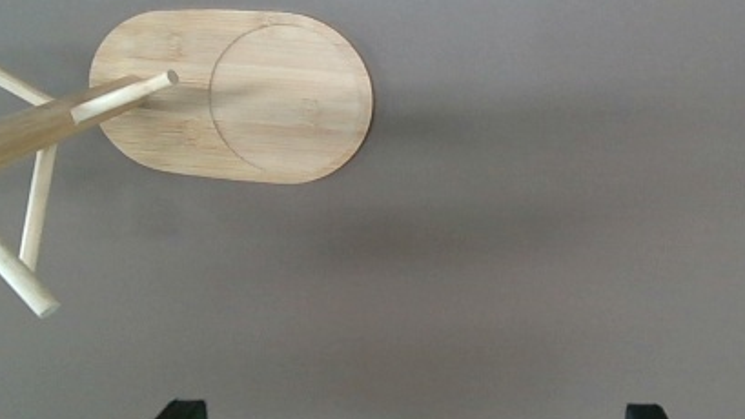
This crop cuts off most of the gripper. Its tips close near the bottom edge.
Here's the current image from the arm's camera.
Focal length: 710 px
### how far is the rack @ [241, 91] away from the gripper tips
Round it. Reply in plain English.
It's 44 cm.

